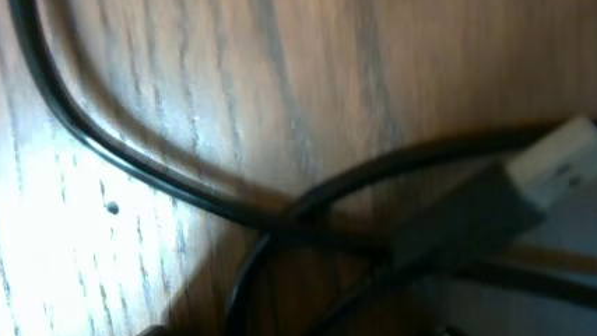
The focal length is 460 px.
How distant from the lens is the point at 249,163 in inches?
3.56

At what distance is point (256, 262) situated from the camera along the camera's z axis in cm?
9.2

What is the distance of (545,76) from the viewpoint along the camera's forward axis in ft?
0.288

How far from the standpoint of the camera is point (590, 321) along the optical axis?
0.096 m

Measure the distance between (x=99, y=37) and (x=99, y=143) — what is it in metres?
0.020

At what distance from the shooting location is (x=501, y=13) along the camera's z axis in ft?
0.282

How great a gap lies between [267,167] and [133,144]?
0.027 m

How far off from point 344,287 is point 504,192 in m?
0.037

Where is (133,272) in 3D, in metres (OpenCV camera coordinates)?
(-0.034, 0.022, 0.094)

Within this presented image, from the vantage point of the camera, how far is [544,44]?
87 mm

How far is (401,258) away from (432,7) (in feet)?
0.157

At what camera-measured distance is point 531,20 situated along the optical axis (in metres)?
0.086

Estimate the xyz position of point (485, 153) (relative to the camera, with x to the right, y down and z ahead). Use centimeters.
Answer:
(3.7, -0.3, 8.9)

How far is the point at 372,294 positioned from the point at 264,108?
43 millimetres

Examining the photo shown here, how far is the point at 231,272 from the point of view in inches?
3.69

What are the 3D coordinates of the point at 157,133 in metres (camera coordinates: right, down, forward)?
(-0.028, -0.007, 0.090)

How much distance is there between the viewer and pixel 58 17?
0.086 m

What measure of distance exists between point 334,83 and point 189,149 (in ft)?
0.102
